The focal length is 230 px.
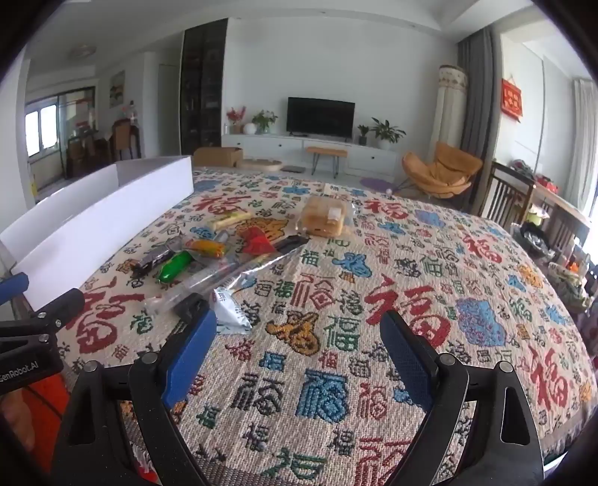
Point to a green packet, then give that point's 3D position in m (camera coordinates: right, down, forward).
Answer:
[174, 265], at (-0.162, 0.025, 0.277)

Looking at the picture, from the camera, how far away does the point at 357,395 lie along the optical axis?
0.170 m

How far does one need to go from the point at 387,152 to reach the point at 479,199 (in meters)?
1.229

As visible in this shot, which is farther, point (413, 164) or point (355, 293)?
point (413, 164)

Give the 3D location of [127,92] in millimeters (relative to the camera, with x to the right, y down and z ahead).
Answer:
(-3212, -2957, 2731)

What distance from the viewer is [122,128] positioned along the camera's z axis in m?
2.666

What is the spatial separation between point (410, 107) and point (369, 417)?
3104 millimetres

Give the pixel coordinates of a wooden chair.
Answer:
(508, 198)

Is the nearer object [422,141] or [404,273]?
[404,273]

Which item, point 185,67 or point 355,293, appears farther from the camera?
point 185,67

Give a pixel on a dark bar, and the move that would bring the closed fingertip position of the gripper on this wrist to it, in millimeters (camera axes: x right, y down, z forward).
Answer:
[153,258], offset (-206, -21, 157)

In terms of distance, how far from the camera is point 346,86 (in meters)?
2.305

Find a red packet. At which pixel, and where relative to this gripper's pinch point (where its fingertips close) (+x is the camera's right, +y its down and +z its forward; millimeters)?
[258, 241], offset (-50, -44, 168)

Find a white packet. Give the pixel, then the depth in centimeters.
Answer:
(232,312), 21.3 centimeters

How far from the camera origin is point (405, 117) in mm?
2313

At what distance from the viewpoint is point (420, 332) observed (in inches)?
9.06

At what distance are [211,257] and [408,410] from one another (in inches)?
11.26

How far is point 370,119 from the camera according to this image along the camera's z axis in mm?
2446

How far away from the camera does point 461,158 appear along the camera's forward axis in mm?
1821

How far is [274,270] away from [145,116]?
4567 mm

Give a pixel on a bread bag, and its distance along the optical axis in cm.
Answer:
[325,221], 37.5 cm

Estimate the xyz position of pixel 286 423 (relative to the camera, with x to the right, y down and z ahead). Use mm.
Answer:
(-8, 141, 146)

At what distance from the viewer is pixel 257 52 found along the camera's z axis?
2.251 meters
